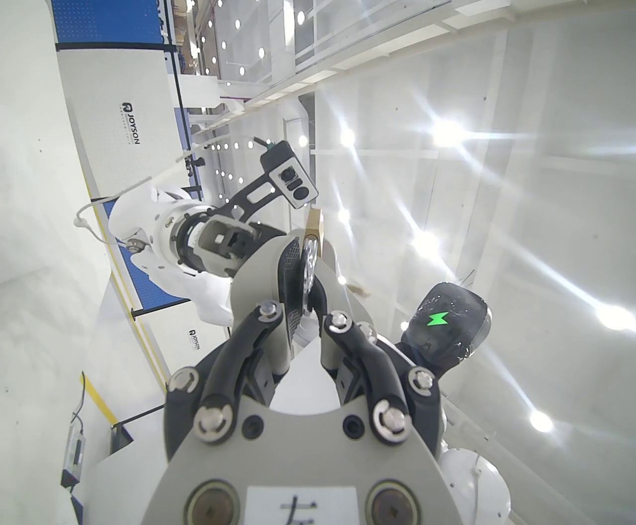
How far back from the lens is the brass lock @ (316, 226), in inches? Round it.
The depth is 5 in.

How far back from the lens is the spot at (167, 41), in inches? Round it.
The depth is 70 in.

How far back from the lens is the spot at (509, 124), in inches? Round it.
The depth is 85 in.

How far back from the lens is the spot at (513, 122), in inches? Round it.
The depth is 84 in.

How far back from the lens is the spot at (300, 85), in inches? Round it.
The depth is 158 in.

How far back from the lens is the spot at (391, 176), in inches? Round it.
The depth is 132 in.

